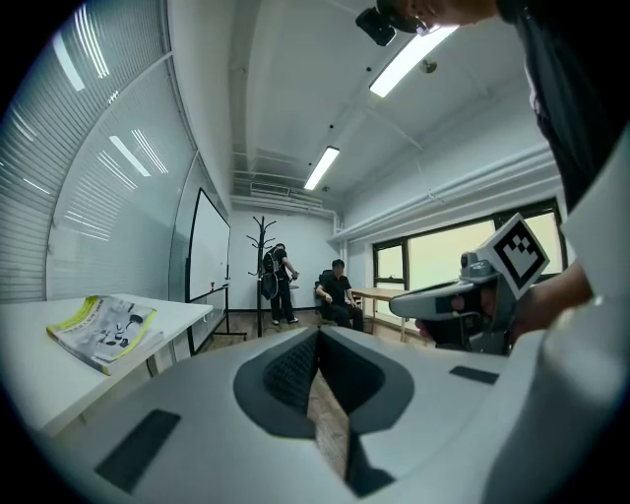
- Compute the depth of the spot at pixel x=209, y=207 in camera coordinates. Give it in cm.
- 119.7 centimetres.
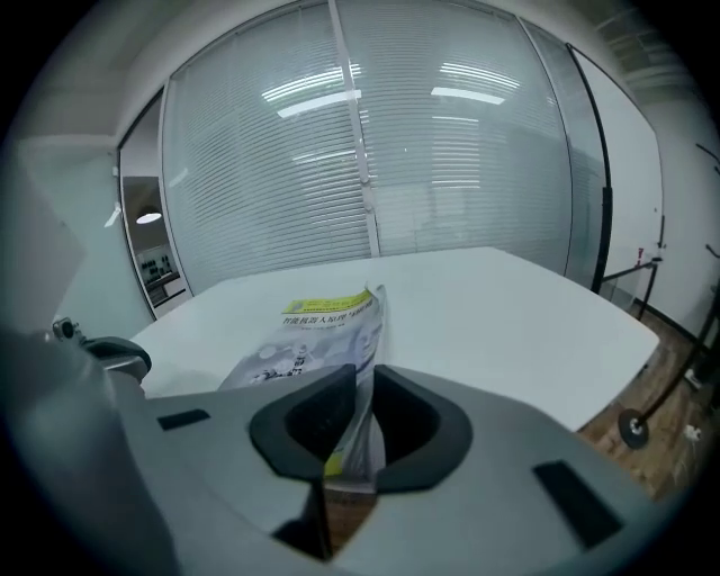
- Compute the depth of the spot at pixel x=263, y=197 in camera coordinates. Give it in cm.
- 58.9 centimetres.
